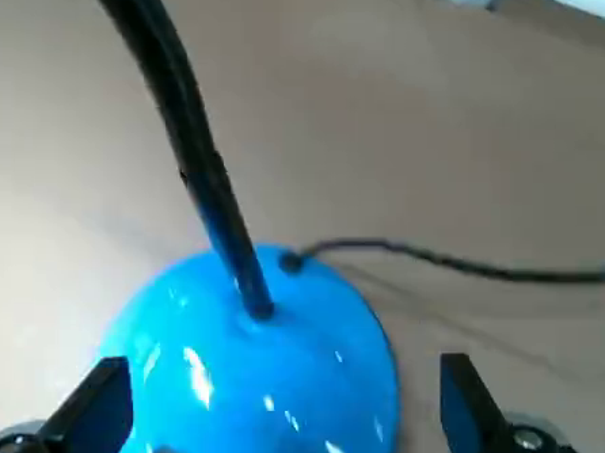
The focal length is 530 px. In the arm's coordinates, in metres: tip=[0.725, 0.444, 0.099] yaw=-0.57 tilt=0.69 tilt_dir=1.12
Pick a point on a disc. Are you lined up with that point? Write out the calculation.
Disc: at (257, 373)
Spot straight below the gripper: (316, 400)
Error right in the picture ≈ -0.025 m
Error up in the picture ≈ 0.010 m
Picture right, in the arm's axes = (cos(yaw), sin(yaw)) = (cos(-0.57), sin(-0.57)) = (0.842, -0.540)
Picture up, in the arm's axes = (-sin(yaw), cos(yaw)) = (0.540, 0.842)
Move = error right · picture right + error up · picture up = -0.025 · (0.842, -0.540) + 0.010 · (0.540, 0.842) = (-0.016, 0.022) m
New position = tip + move = (0.725, 0.444) + (-0.016, 0.022) = (0.709, 0.466) m
Distance to move = √((-0.016)² + 0.022²) = 0.027 m
Lined up (within 0.02 m)? 0.027 ≥ 0.02, so no
